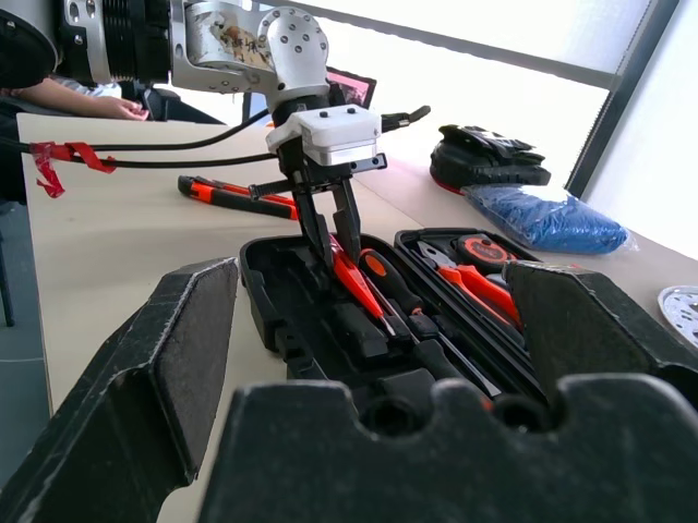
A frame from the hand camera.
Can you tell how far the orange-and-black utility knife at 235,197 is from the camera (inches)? Around 18.3 inches.
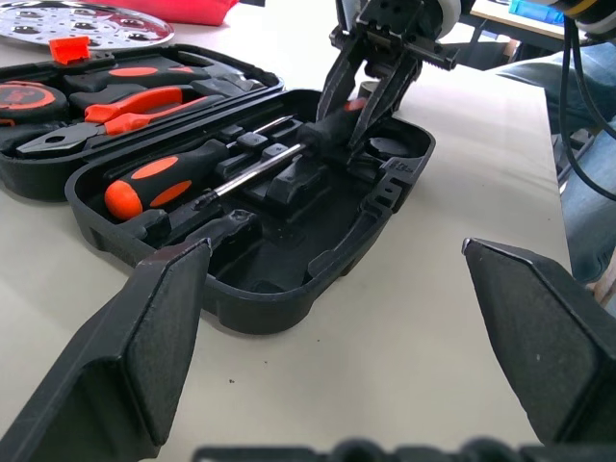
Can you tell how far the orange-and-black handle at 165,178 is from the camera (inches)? Around 7.8 inches.
